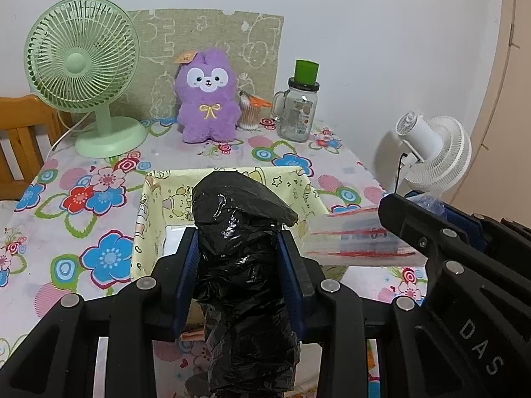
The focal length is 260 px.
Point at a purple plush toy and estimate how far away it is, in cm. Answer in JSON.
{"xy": [210, 110], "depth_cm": 53.1}
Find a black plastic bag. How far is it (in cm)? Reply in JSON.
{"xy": [252, 344], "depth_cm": 8.8}
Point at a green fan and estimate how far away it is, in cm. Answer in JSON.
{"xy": [82, 48], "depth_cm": 32.5}
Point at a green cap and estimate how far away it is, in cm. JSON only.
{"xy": [306, 69], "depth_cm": 51.2}
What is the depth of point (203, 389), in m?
0.159
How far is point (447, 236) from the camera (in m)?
0.071
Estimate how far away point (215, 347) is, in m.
0.092
